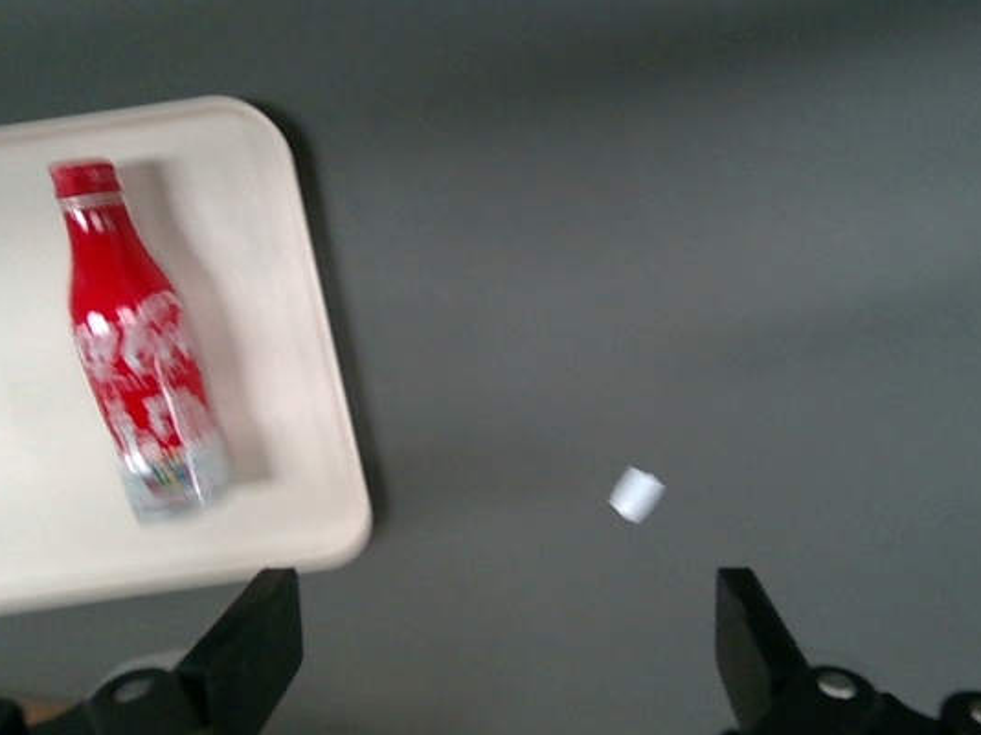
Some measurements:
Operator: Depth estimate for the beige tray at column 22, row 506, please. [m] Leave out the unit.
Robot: 0.416
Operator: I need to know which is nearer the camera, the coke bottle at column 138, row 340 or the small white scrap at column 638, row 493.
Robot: coke bottle
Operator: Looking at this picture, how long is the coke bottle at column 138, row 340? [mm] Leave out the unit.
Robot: 187
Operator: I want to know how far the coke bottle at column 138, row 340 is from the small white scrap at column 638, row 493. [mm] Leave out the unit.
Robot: 286
